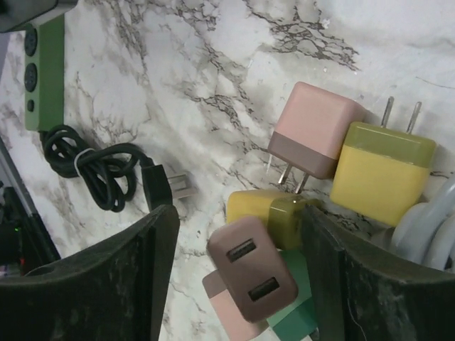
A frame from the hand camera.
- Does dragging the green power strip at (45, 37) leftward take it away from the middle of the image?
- Yes.
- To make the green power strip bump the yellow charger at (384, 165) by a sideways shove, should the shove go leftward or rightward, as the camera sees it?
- Rightward.
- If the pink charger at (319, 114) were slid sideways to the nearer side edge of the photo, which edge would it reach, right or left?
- Right.
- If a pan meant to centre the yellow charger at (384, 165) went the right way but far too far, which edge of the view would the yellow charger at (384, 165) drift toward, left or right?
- Left.
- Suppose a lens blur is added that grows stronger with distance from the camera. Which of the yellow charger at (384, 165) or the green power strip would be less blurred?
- The yellow charger.
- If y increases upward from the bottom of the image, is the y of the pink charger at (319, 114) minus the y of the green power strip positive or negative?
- Negative.
